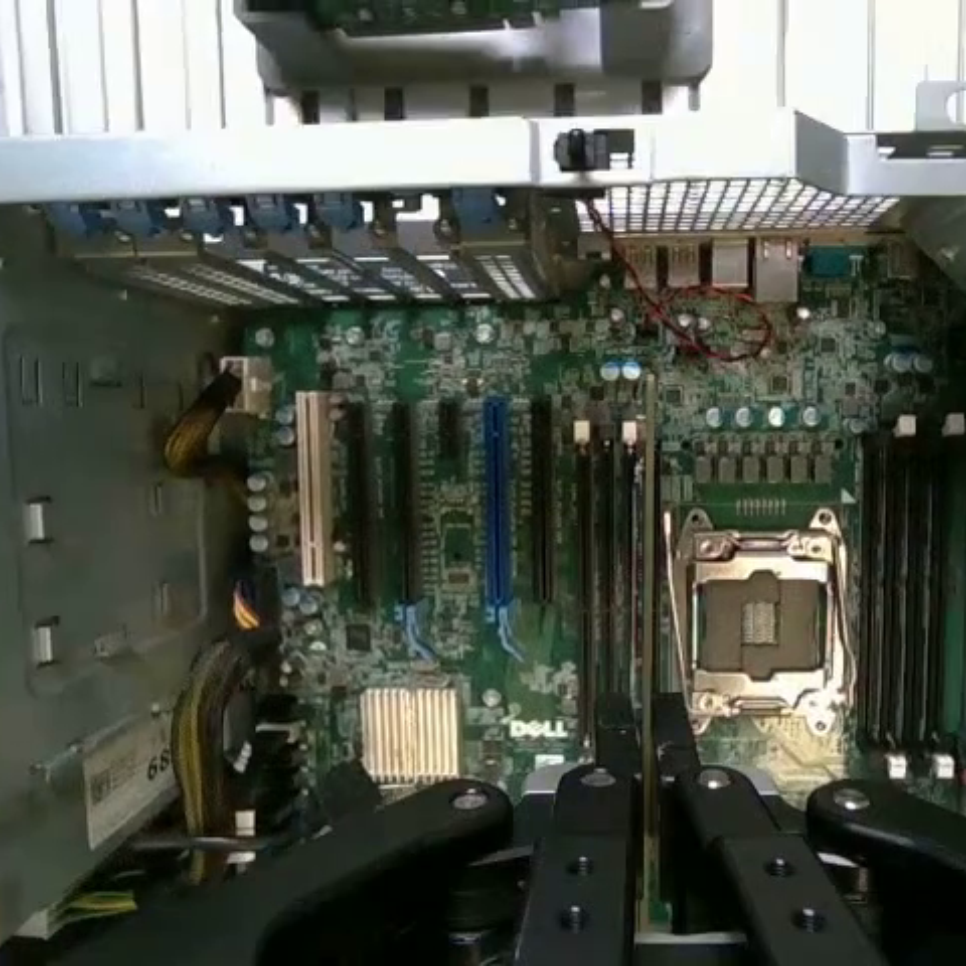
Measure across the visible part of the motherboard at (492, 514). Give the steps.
Actual size ≈ 27.3 cm
Edges: (250, 510), (866, 522)
Size in the image = sqrt((866 - 250)^2 + (522 - 510)^2) = 616 px
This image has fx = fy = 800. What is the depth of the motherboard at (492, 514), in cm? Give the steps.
Depth = focal length * actual size / size in the image = 800 * 27.3 / 616 = 35.5 cm
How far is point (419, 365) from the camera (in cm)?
35.3
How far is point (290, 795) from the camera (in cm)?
36.3
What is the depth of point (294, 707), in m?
0.363
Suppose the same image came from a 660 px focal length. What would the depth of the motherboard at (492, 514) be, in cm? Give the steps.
Depth = focal length * actual size / size in the image = 660 * 27.3 / 616 = 29.2 cm
